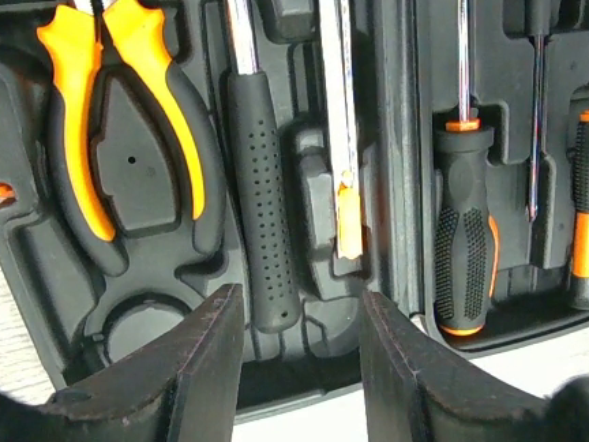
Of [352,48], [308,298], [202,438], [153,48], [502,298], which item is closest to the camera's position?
[202,438]

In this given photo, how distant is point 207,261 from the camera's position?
21.9 cm

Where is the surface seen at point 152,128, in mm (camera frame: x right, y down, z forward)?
(-50, -32, 190)

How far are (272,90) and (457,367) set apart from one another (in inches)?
5.60

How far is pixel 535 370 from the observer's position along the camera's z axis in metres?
0.305

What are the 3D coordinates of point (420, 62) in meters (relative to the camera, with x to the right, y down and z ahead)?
(0.047, -0.059, 0.199)

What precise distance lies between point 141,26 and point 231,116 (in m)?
0.043

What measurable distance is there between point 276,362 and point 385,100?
4.98 inches

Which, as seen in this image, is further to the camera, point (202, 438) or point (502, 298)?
point (502, 298)

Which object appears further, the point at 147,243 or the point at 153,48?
the point at 147,243

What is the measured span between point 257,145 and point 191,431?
0.132 m

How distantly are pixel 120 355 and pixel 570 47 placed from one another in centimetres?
22.4

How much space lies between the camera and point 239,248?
214 millimetres

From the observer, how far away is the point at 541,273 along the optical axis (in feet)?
0.903

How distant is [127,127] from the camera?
0.618 feet

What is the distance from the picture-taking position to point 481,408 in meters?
0.066

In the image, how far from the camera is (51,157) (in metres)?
0.179

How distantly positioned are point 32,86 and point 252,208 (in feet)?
0.279

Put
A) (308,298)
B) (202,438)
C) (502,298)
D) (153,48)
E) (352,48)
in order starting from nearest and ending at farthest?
1. (202,438)
2. (153,48)
3. (352,48)
4. (308,298)
5. (502,298)

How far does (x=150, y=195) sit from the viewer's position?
19.7 cm

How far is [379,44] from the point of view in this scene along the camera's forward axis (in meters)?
0.193

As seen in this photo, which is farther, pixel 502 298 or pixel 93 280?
pixel 502 298

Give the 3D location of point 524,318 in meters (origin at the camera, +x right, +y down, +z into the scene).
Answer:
(0.115, 0.049, 0.263)
